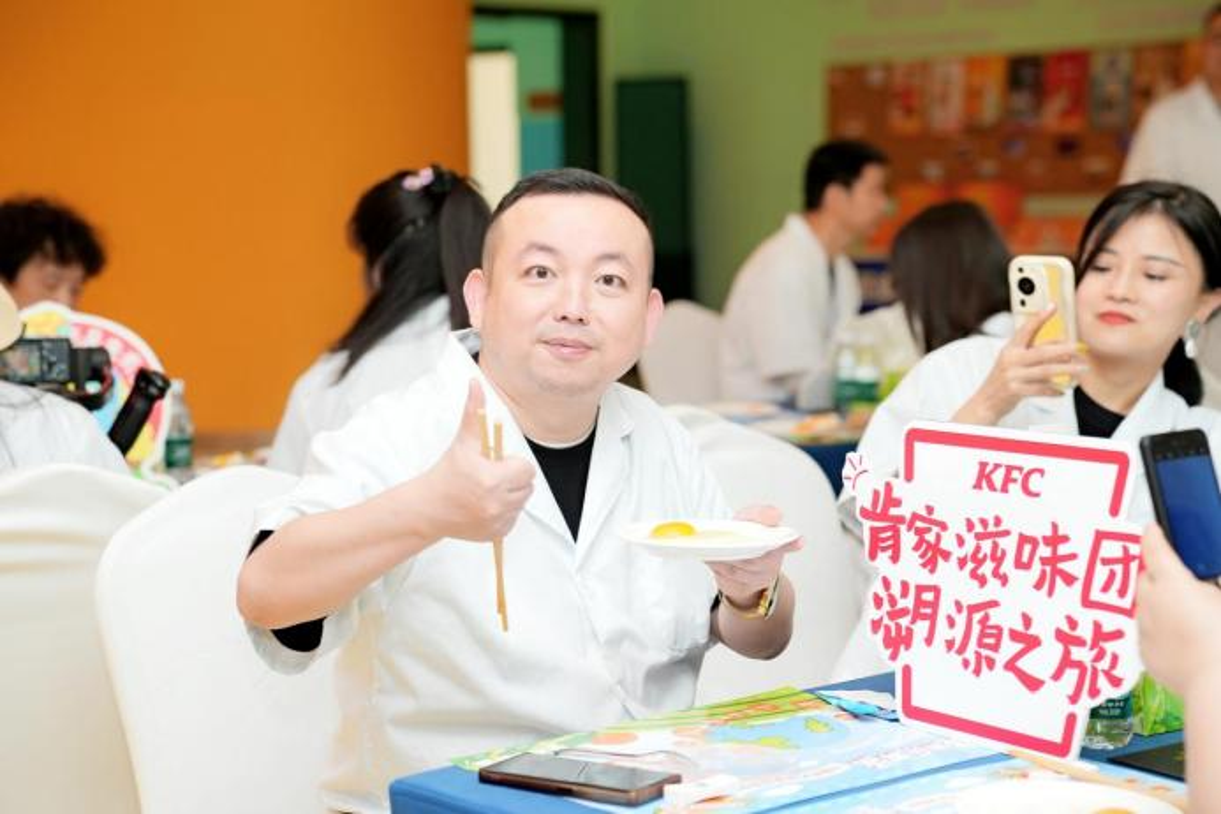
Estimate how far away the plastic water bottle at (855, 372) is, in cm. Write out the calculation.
Opposite edges: (853, 332), (847, 414)
Real span ≈ 24.4 cm
Apparent span = sqrt((853 - 847)^2 + (414 - 332)^2) = 82 px
Focal length ≈ 1830 px
Depth = focal length * real span / apparent span = 1830 * 24.4 / 82 = 544.5 cm
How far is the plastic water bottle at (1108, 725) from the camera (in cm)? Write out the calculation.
Opposite edges: (1108, 699), (1108, 750)
Real span ≈ 5.2 cm
Apparent span = 750 - 699 = 51 px
Depth = focal length * real span / apparent span = 1830 * 5.2 / 51 = 186.6 cm
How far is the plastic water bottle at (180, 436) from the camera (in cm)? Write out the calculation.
Opposite edges: (181, 380), (178, 482)
Real span ≈ 22.6 cm
Apparent span = sqrt((181 - 178)^2 + (482 - 380)^2) = 102 px
Depth = focal length * real span / apparent span = 1830 * 22.6 / 102 = 405.5 cm
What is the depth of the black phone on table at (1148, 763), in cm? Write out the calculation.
Opposite edges: (1109, 761), (1184, 758)
Real span ≈ 7.4 cm
Apparent span = sqrt((1184 - 1109)^2 + (761 - 758)^2) = 75 px
Depth = focal length * real span / apparent span = 1830 * 7.4 / 75 = 180.6 cm
